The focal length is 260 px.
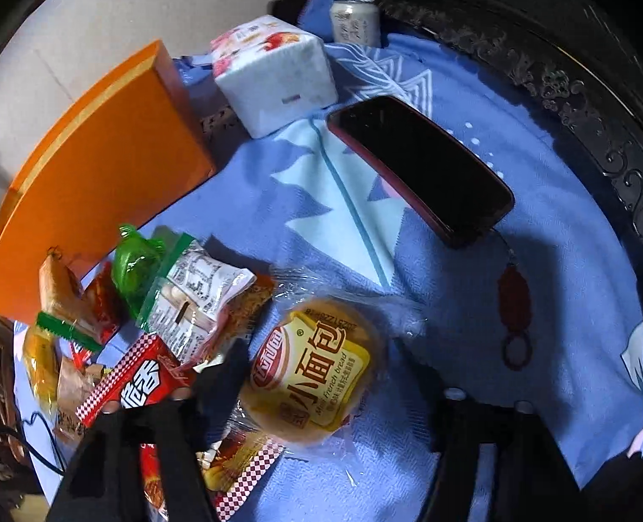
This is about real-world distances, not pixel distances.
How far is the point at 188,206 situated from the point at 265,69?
0.419 ft

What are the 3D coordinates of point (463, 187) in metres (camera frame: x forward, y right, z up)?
(0.160, 0.100, 0.053)

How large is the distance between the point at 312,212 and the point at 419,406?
5.06 inches

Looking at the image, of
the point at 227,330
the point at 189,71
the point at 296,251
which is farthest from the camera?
the point at 189,71

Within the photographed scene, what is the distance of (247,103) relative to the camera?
0.178 meters

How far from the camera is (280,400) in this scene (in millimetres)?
94

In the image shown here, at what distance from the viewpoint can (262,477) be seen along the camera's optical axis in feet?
0.353

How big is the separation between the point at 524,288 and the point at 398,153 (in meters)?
0.131

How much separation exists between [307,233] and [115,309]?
162 mm

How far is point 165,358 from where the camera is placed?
0.408 ft

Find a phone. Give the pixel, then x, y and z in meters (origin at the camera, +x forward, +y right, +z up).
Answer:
[419, 166], at (0.171, 0.071, 0.069)

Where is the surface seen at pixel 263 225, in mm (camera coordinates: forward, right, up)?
(171, -39, 24)

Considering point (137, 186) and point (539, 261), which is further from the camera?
point (137, 186)

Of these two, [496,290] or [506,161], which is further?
[506,161]

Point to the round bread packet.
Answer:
[318,368]

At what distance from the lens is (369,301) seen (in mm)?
139

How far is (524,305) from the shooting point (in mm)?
128

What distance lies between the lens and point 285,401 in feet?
0.306

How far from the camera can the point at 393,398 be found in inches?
4.73
